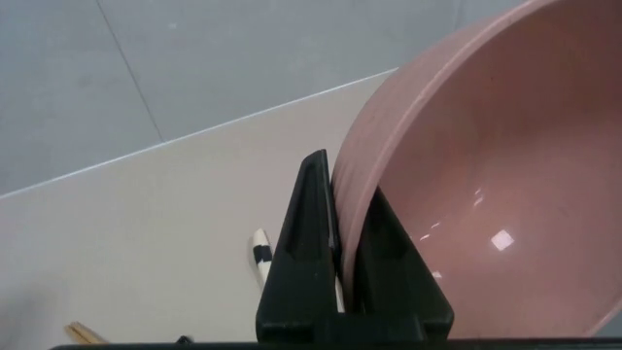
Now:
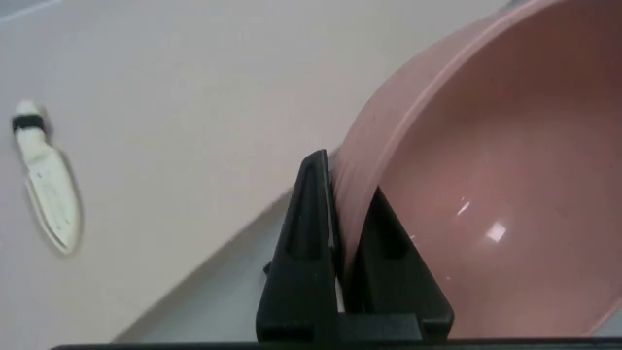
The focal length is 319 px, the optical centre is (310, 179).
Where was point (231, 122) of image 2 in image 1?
hidden
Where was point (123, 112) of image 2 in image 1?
hidden
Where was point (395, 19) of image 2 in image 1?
hidden
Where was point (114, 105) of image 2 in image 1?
hidden
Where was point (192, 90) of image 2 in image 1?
hidden
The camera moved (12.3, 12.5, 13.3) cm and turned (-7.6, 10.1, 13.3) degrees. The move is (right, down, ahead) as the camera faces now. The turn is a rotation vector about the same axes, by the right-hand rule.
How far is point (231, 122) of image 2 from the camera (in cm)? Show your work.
Same point in image 1: hidden, so can't triangulate
Depth by eye ≈ 27.8 cm
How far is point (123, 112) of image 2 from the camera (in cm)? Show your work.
Same point in image 1: hidden, so can't triangulate
Depth by eye ≈ 29.5 cm
